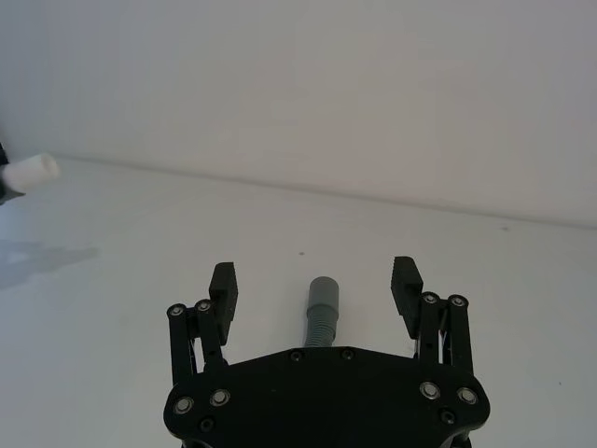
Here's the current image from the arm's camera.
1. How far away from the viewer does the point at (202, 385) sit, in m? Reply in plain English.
Its depth is about 0.11 m.
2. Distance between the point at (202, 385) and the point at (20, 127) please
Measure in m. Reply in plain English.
approx 0.72 m
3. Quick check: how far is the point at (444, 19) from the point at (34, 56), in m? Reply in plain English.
Looks like 0.58 m.
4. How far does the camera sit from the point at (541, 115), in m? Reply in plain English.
It's about 0.42 m away.
